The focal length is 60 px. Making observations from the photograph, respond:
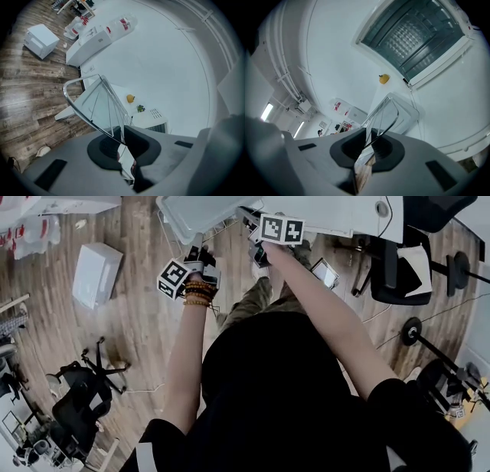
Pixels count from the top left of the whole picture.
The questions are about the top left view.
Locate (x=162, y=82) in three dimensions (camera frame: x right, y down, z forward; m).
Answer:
(0.497, -0.191, 0.613)

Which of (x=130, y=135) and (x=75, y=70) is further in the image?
(x=75, y=70)

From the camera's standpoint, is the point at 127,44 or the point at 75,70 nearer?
the point at 127,44

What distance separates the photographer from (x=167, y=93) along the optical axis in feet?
1.993

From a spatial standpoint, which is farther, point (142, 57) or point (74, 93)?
point (74, 93)

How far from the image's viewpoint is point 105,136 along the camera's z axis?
66 millimetres

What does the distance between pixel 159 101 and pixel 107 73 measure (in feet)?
2.642

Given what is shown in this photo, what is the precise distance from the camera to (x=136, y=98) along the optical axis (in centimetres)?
71.8

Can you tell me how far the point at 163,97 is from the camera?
2.052 ft

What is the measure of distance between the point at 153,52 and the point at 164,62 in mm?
201

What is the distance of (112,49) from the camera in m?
0.727

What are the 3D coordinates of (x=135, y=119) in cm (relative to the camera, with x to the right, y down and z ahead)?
(11.0, 18.3, 45.6)

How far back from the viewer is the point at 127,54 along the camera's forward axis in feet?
2.246

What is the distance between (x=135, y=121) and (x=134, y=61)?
712 mm

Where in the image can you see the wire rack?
(88, 114)

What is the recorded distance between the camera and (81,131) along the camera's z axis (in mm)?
674

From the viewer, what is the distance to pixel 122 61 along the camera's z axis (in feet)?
2.344

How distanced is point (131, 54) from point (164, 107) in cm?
82.5
